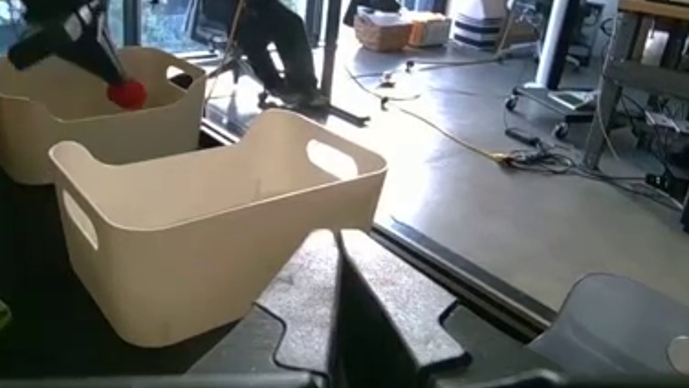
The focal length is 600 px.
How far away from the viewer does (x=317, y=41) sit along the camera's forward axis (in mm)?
3712

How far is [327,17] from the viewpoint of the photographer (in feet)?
11.505

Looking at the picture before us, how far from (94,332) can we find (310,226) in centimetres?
13.8

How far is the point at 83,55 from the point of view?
1.678ft

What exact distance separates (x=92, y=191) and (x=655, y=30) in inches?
138.80

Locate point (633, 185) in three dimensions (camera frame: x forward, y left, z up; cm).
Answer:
(299.4, -137.5, 4.5)

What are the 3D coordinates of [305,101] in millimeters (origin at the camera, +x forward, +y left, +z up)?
(3623, 249, 569)

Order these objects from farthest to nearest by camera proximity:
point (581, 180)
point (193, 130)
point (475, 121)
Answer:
1. point (475, 121)
2. point (581, 180)
3. point (193, 130)

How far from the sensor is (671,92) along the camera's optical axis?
2672mm

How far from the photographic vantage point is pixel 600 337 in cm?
29.7

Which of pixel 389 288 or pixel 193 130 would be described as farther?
pixel 193 130

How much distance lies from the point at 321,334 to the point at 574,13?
4577 millimetres

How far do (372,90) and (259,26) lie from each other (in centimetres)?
100.0

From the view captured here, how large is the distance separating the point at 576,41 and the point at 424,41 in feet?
4.053

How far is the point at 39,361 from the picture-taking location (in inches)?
12.04

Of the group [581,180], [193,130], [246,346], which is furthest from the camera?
[581,180]

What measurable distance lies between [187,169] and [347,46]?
15.608 feet

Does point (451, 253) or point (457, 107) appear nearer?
point (451, 253)

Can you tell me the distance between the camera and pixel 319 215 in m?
0.360

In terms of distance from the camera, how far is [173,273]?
1.000 feet

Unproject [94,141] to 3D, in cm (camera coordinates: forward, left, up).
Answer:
(49.2, 21.5, 4.5)

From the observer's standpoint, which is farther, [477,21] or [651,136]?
[477,21]

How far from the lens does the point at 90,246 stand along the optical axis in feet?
1.061
